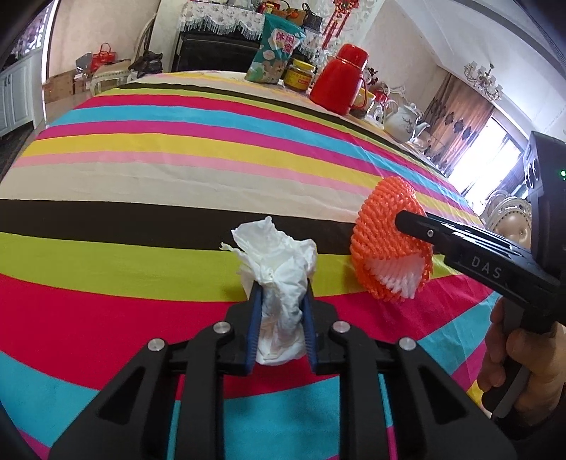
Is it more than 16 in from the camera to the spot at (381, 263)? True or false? false
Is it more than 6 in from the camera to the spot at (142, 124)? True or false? true
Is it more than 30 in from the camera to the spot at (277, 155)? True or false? false
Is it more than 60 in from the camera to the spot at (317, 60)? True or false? true
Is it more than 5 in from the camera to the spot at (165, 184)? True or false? true
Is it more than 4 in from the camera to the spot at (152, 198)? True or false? true
